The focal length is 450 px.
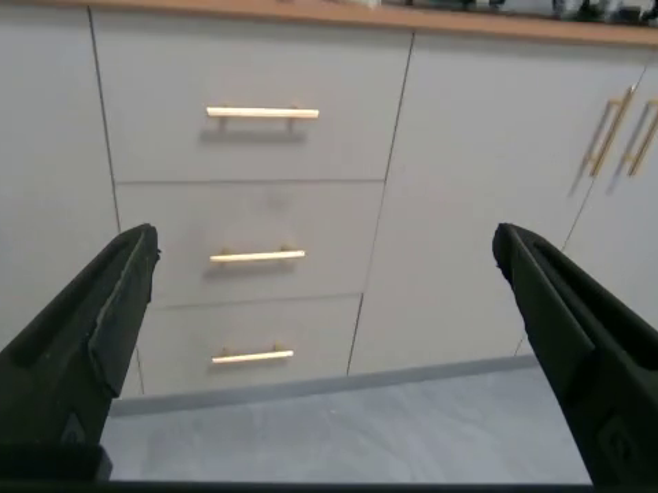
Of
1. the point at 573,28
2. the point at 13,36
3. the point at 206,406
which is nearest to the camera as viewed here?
the point at 13,36

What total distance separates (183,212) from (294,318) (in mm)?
297

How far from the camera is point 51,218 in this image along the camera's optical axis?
1.951 ft

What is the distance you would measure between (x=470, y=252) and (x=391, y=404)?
1.180ft

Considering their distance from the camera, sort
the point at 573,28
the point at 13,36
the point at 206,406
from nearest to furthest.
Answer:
the point at 13,36 < the point at 573,28 < the point at 206,406

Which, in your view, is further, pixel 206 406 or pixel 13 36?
pixel 206 406

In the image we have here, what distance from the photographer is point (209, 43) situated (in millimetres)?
529

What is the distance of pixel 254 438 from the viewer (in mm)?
843

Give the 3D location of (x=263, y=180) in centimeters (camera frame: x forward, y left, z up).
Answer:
(65.1, 9.7, 9.8)

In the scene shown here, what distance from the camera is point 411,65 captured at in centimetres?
62.1

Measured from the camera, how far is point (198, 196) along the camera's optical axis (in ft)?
2.088

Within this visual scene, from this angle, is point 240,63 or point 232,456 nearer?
point 240,63

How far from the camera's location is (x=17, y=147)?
0.530m

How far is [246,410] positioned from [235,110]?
59.7 centimetres

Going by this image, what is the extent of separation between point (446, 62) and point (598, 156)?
0.373m

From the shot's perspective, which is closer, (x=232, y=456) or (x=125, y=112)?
(x=125, y=112)

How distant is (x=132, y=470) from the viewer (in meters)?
0.770

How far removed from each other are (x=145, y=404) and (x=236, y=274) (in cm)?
36.9

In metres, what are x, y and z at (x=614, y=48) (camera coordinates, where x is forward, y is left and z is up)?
(0.693, -0.420, 0.293)

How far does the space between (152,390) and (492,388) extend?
0.732m

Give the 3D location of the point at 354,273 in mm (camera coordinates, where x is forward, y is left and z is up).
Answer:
(807, -43, -47)

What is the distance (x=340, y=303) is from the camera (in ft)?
2.757

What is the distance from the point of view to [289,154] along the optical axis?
0.643 meters
